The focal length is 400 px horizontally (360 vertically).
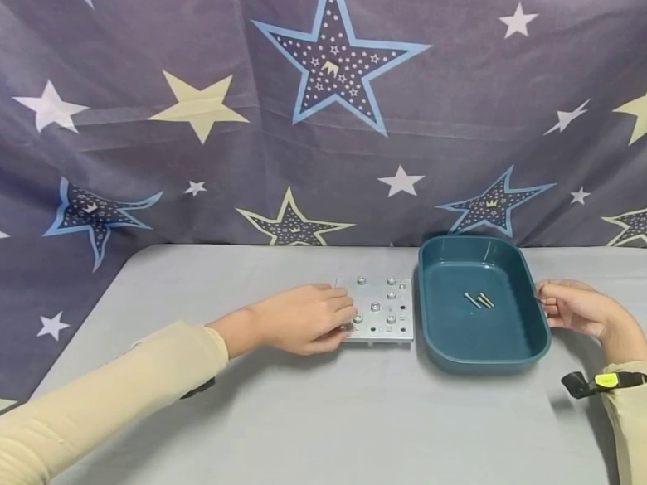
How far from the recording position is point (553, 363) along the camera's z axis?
0.511 meters

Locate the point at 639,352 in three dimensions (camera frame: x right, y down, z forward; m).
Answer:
(0.359, 0.141, 0.406)

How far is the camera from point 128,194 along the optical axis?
0.651m

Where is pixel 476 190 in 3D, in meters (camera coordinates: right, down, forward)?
(0.226, -0.086, 0.568)

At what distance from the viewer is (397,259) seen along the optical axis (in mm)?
687

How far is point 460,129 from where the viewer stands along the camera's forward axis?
46.8cm

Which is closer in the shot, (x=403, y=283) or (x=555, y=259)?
(x=403, y=283)

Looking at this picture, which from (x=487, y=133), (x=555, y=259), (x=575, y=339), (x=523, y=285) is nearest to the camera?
(x=487, y=133)

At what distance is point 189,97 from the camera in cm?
52.5

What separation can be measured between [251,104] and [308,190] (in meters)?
0.148

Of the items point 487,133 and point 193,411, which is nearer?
point 487,133

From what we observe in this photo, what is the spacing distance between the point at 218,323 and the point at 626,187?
1.958 ft

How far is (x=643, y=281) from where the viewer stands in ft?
1.920

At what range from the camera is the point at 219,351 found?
0.443 meters

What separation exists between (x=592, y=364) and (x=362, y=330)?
0.321 metres

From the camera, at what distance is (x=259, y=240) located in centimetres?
73.5

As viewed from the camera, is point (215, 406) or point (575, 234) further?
point (575, 234)

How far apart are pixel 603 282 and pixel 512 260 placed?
6.29 inches

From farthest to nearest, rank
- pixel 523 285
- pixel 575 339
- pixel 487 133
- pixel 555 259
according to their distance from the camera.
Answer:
pixel 555 259, pixel 523 285, pixel 575 339, pixel 487 133

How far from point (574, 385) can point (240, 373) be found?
419 millimetres

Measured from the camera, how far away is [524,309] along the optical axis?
22.44 inches

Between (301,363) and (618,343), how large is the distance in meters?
0.403

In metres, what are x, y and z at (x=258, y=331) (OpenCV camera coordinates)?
(-0.070, 0.110, 0.478)
